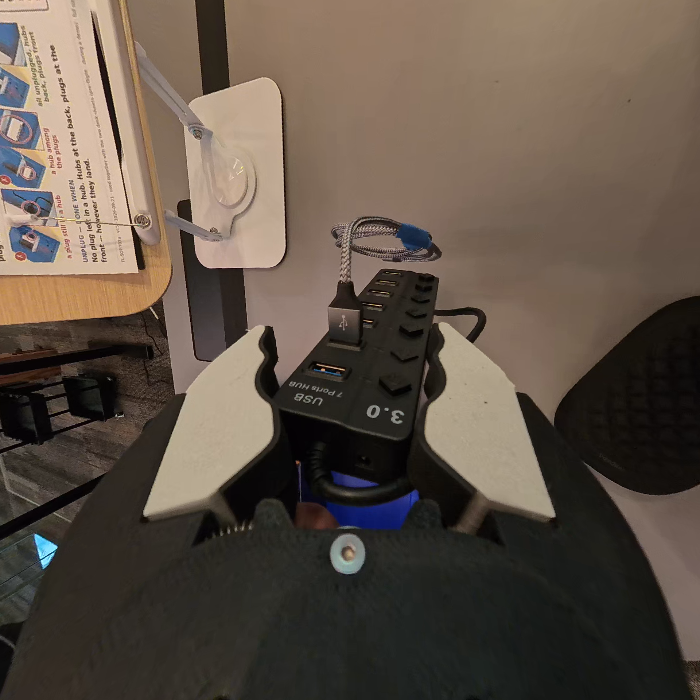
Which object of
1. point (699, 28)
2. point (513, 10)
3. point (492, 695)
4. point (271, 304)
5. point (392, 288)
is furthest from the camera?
point (271, 304)

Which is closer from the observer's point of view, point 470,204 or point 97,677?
point 97,677

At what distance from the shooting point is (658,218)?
257 mm

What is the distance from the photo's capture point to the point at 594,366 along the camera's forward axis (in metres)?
0.293

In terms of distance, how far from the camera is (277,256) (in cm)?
40.5

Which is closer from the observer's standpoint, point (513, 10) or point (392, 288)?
point (392, 288)

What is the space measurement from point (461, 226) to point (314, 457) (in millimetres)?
311

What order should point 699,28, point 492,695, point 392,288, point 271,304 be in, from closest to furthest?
point 492,695, point 392,288, point 699,28, point 271,304

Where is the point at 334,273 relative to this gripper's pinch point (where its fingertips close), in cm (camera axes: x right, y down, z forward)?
(-2.1, -8.9, 24.0)

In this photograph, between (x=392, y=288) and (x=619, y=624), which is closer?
(x=619, y=624)

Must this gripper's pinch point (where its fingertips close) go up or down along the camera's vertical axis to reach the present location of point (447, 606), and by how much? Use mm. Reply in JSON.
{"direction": "down", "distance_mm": 48}

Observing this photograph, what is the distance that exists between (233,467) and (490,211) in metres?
0.338

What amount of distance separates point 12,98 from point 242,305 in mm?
274

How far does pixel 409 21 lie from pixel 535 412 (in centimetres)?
41.4

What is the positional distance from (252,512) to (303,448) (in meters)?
0.026

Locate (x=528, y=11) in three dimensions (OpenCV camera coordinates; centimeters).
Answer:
(16.0, -30.3, 26.3)

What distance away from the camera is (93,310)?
260mm

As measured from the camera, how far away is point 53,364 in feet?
4.784

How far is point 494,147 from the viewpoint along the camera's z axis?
0.292 m

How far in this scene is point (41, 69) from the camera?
223 mm

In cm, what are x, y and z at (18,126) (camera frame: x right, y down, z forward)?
(-25.4, -17.1, 22.6)

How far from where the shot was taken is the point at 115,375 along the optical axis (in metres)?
1.849

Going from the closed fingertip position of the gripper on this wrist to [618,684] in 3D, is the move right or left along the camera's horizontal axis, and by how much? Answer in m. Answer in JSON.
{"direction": "right", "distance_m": 0.034}

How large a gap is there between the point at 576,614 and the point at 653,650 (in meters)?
0.011

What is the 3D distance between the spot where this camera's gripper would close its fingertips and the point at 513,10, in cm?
35.5

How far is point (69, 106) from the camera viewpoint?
230 mm

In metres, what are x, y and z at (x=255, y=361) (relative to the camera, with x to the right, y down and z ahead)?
(-0.032, 0.004, 0.101)
